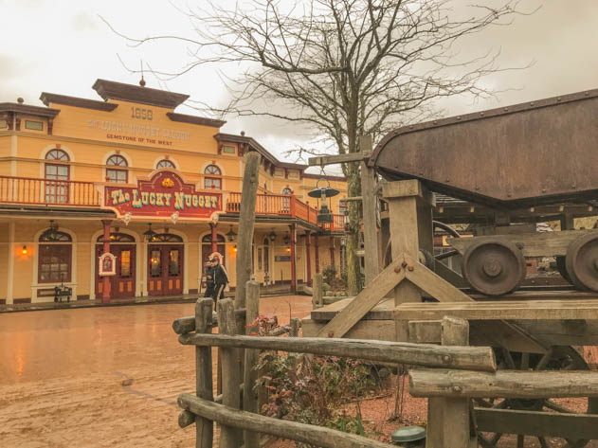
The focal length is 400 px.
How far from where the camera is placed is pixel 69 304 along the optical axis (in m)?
15.3

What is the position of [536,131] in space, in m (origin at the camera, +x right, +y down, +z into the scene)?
(1.54, -0.60, 2.62)

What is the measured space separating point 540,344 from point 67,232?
59.6ft

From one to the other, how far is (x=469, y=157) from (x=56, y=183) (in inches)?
652

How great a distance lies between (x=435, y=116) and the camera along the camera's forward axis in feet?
42.1

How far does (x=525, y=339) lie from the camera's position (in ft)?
8.32

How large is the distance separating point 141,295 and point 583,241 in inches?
718

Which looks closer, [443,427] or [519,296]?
[443,427]

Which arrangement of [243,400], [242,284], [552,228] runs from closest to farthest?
1. [243,400]
2. [242,284]
3. [552,228]

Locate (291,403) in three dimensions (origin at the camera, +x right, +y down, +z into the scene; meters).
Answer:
(-0.07, 1.77, 3.98)

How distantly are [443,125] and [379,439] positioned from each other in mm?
2936

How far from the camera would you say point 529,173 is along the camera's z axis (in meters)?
2.64

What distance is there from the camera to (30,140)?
16.4 metres

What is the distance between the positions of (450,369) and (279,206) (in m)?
17.3

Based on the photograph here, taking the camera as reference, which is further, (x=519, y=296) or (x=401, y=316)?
(x=519, y=296)

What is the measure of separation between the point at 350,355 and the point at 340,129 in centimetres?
958

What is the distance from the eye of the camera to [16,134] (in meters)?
16.1

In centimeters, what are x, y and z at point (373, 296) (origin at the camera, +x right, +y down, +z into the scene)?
(51, 50, 277)

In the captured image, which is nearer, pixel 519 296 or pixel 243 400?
pixel 519 296

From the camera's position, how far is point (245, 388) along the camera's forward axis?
392 centimetres

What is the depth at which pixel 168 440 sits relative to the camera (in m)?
3.93

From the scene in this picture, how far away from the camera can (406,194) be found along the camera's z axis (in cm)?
281

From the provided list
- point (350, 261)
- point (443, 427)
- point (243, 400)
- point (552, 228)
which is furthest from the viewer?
point (552, 228)
